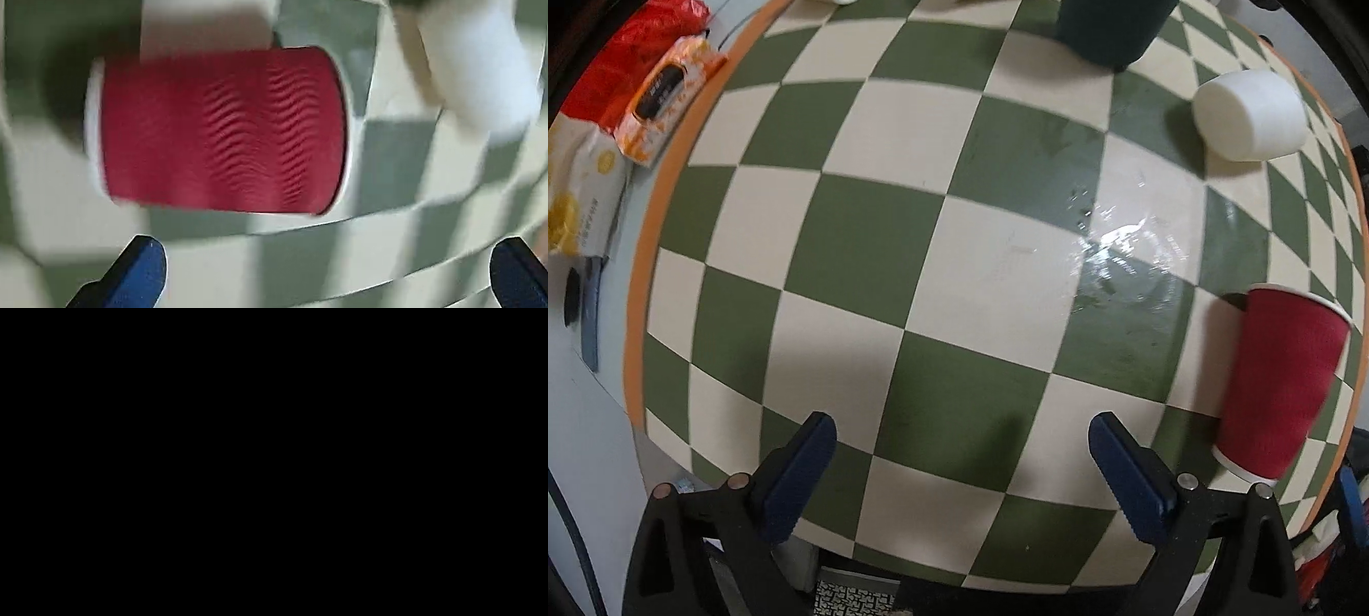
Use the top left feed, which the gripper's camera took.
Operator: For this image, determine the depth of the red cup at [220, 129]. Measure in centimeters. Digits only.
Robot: 15.5
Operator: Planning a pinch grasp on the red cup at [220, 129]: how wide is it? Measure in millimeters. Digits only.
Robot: 68
